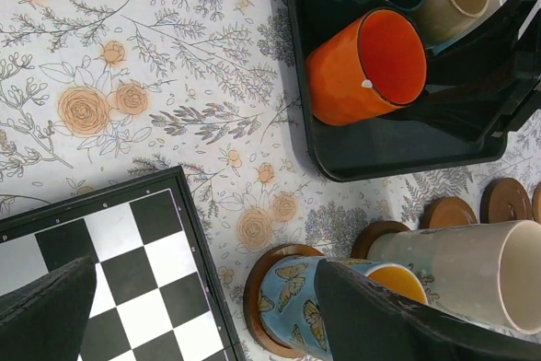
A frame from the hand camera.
Does moving the beige cup at (484,265) a short way to the right in the image take it farther from the orange cup at (384,44)? yes
After rotating the image 360 degrees, is the orange cup at (384,44) on the left or right of the beige cup at (484,265)? left
